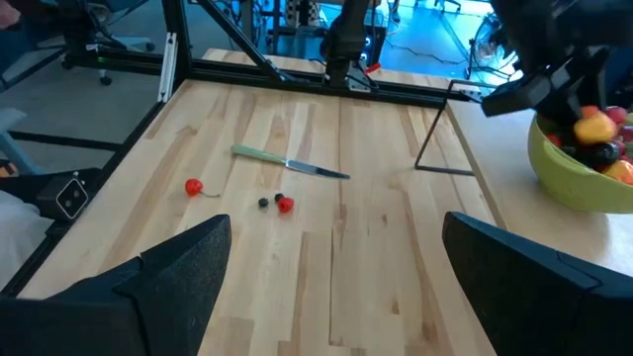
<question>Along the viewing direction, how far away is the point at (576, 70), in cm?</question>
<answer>It's about 31.6cm away.</answer>
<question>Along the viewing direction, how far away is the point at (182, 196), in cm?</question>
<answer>It's about 49.7cm away.</answer>
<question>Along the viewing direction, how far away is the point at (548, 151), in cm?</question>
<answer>It's about 30.5cm away.</answer>
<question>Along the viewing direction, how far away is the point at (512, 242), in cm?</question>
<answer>It's about 8.3cm away.</answer>
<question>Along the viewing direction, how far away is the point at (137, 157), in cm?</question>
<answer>It's about 54.8cm away.</answer>
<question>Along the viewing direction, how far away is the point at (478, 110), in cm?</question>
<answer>It's about 48.9cm away.</answer>
